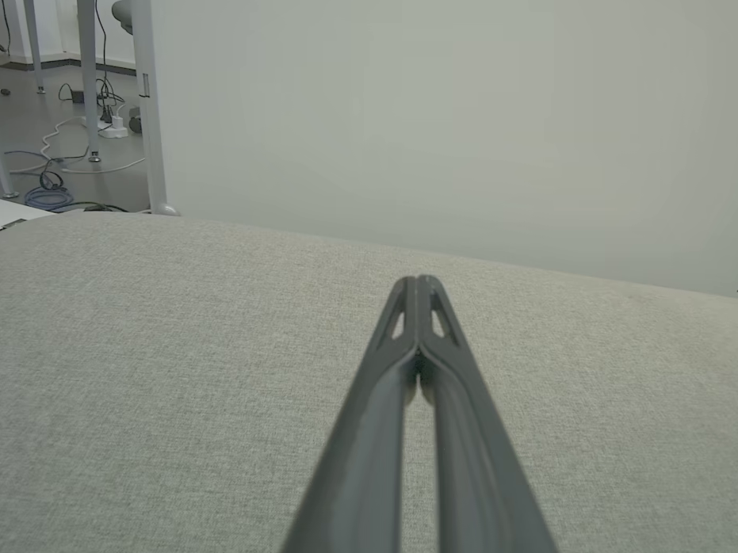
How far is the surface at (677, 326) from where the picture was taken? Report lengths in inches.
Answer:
15.6 in from the camera.
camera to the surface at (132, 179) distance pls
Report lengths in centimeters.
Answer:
It's 136.5 cm away.
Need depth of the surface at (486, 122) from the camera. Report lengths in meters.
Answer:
Its depth is about 0.596 m.
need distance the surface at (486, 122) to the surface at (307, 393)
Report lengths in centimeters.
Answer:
52.0 cm
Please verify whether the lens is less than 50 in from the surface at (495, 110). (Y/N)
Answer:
Y.
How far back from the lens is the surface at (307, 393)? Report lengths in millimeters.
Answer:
Its depth is about 255 mm.
